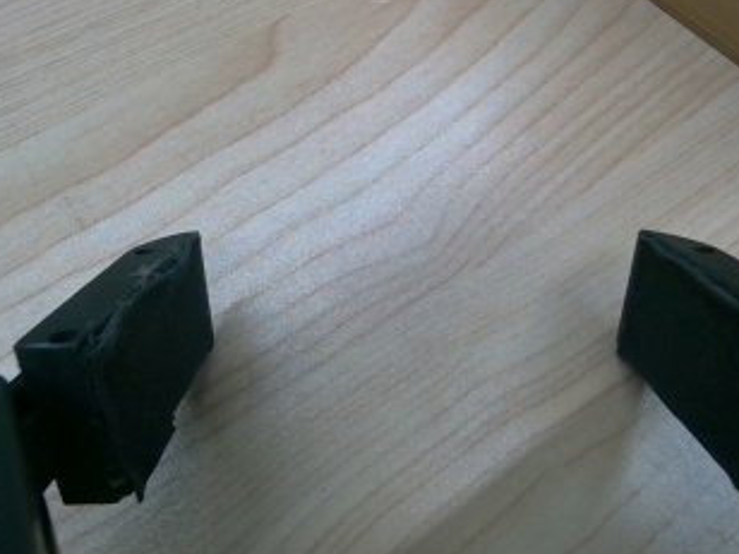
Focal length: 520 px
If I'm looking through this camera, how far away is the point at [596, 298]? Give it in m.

0.104

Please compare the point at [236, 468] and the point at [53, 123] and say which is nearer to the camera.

point at [236, 468]

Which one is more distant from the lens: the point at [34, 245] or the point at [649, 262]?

point at [34, 245]

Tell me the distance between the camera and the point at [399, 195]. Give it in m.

0.114

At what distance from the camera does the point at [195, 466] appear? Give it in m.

0.091

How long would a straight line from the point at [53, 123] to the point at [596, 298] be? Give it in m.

0.127

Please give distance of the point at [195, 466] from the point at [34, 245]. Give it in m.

0.059

